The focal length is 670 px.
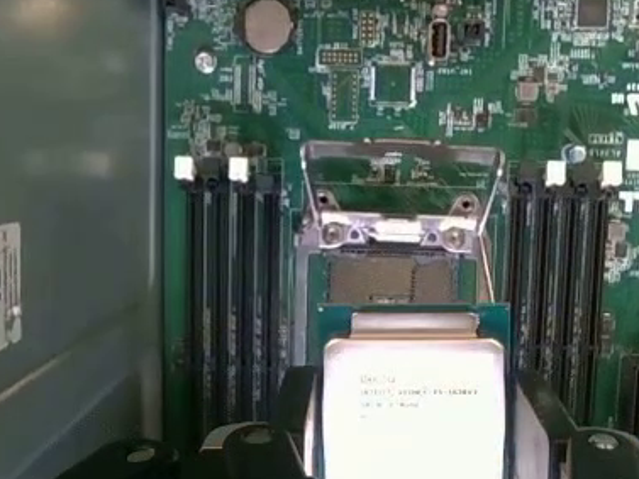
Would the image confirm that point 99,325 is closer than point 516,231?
Yes

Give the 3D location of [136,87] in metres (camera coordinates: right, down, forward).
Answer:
(-0.066, -0.055, 0.242)

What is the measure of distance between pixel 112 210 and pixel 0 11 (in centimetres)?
8.4

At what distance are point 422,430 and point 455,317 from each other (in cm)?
2.6

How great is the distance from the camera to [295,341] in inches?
10.54

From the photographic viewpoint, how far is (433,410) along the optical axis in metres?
0.143

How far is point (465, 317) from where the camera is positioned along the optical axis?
0.500 feet

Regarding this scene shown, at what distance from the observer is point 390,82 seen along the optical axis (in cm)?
25.0

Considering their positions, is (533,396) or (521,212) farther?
(521,212)

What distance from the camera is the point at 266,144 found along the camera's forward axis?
0.850 feet

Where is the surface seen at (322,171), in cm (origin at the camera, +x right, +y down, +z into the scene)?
(0.1, -2.6, 25.8)

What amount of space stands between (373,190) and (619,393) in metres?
0.125

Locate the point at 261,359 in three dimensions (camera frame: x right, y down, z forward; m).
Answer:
(-0.023, 0.048, 0.271)

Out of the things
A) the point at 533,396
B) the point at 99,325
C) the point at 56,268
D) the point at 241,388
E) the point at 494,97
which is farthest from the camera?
the point at 241,388

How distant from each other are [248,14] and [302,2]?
21 mm

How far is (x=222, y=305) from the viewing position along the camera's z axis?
0.267 m

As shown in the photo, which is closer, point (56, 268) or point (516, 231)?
point (56, 268)

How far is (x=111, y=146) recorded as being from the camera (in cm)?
22.3

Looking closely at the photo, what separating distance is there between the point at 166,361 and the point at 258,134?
99 mm

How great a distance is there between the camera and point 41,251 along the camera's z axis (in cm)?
18.2

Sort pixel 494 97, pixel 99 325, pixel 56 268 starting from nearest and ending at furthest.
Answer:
pixel 56 268 → pixel 99 325 → pixel 494 97

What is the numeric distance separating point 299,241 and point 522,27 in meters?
0.117

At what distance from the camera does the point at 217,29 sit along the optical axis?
25.4cm
